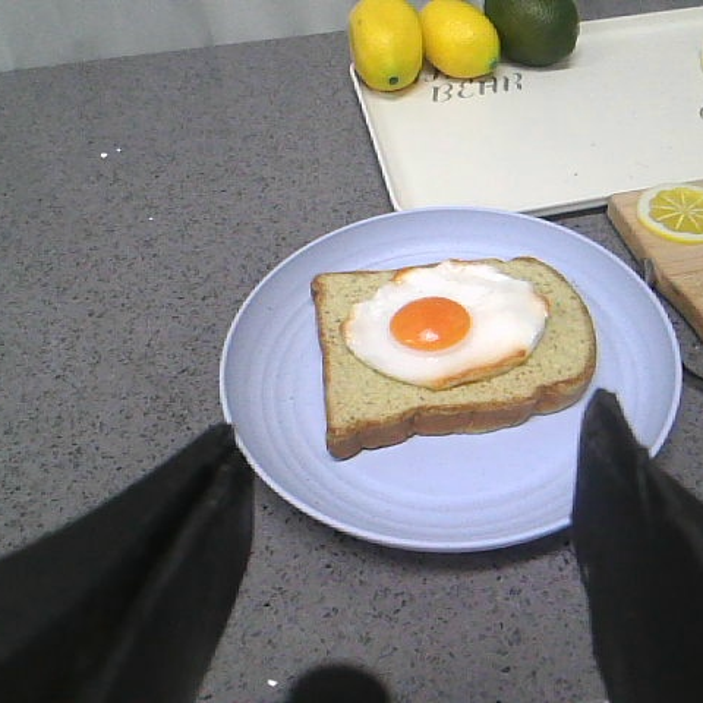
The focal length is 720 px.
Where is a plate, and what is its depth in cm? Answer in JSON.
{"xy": [495, 489], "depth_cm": 33.3}
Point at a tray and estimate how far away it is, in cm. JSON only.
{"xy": [620, 117], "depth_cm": 56.9}
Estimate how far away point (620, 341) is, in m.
0.382
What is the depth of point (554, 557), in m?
0.313
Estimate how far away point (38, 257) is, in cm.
47.4
